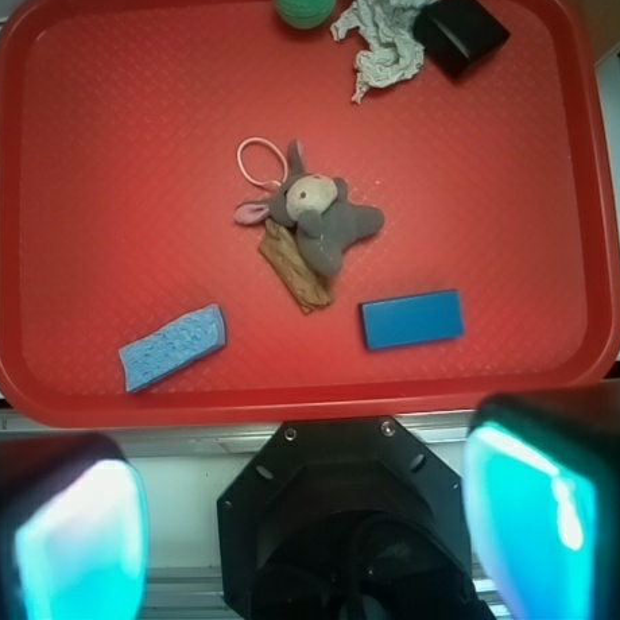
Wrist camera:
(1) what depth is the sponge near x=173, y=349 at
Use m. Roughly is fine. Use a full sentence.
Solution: In this image, the depth of the sponge near x=173, y=349 is roughly 0.27 m.
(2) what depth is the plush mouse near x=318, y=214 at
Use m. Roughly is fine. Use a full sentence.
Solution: In this image, the depth of the plush mouse near x=318, y=214 is roughly 0.26 m.
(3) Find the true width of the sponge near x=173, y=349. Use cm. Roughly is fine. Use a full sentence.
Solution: The width across the sponge near x=173, y=349 works out to 3 cm.
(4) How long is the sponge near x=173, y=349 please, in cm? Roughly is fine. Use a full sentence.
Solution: A ruler laid along the sponge near x=173, y=349 would read about 7 cm.
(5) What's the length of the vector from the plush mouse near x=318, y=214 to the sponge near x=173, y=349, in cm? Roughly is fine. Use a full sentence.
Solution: The vector from the plush mouse near x=318, y=214 to the sponge near x=173, y=349 has a length of 12 cm.
